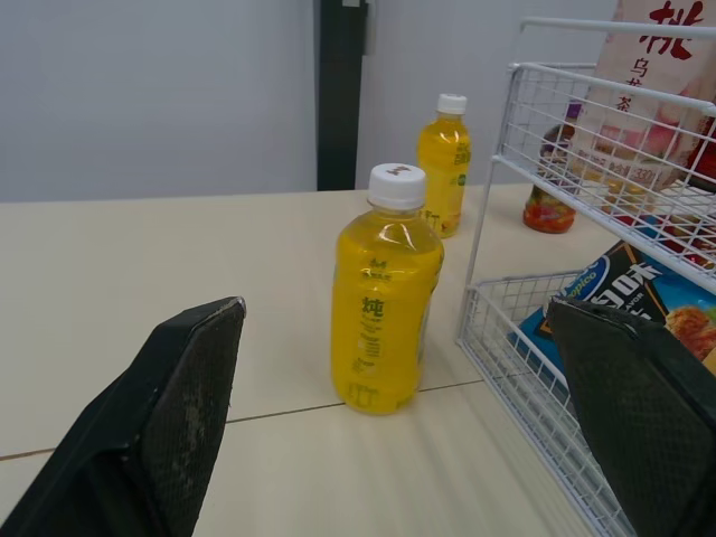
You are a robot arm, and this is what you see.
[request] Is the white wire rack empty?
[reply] No, it holds packages.
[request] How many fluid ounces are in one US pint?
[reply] 16 US fluid ounces
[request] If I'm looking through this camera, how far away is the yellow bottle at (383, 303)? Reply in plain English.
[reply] Close to 24.6 cm.
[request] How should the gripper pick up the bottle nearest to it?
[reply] Grip it gently around the middle of its body and keep it upright as it lifts.
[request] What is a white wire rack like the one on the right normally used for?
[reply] It is used for storing and displaying items such as packaged food.
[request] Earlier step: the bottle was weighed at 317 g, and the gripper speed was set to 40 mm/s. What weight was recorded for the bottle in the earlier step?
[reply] 317 g
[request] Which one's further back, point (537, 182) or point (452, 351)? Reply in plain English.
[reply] Point (452, 351) is the more distant one.
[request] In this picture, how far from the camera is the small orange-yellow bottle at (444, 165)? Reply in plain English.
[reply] Roughly 47.8 cm from the viewpoint.
